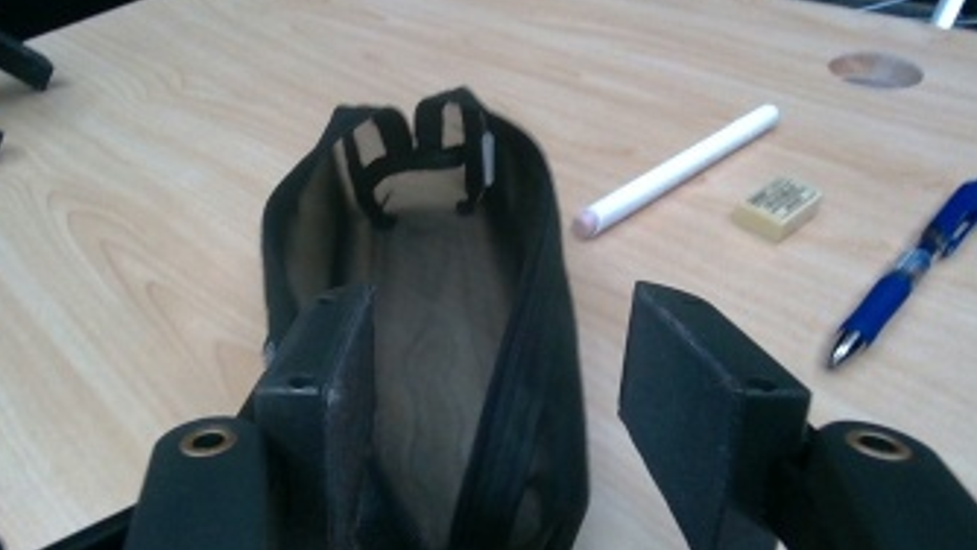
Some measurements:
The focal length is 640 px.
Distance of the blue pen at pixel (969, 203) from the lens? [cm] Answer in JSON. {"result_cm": 27}
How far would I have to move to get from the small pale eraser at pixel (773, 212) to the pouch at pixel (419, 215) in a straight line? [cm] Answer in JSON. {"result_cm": 16}
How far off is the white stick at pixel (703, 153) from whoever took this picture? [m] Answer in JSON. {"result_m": 0.32}
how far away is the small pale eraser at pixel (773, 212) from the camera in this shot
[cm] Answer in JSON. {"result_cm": 28}
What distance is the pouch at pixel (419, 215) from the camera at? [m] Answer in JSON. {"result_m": 0.31}
